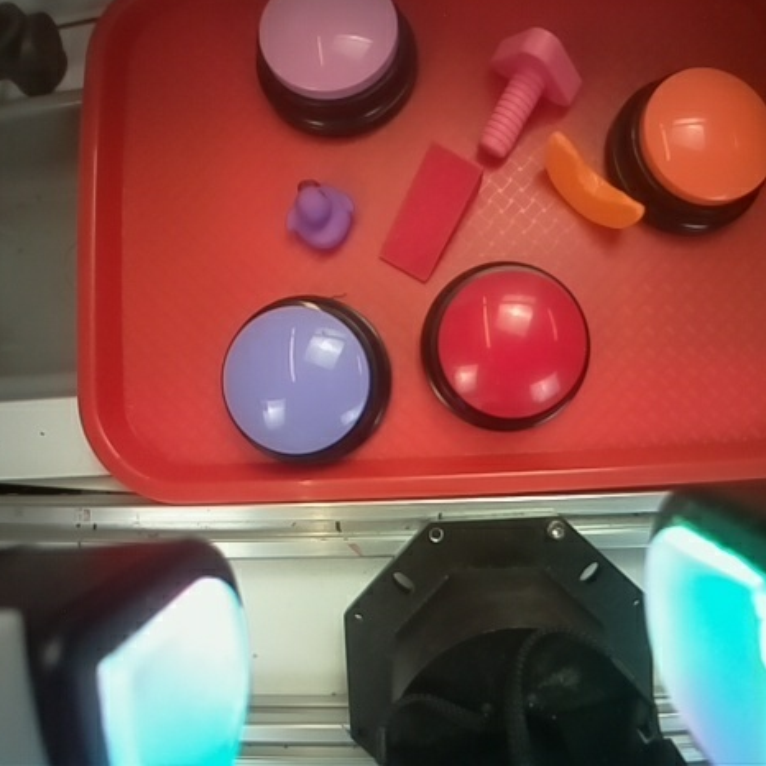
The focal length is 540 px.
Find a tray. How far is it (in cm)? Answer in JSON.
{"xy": [742, 405], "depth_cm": 29.1}
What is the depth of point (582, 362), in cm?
27.1
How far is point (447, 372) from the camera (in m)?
0.262
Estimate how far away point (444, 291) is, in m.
0.276
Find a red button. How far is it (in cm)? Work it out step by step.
Pixel: (507, 344)
Endpoints: (447, 287), (564, 405)
Size in the image = √((564 - 447)² + (405 - 287)²) = 166 px
Actual size ≈ 8.3 cm
Depth = focal length · actual size / size in the image = 540 · 8.3 / 166 = 27.0 cm
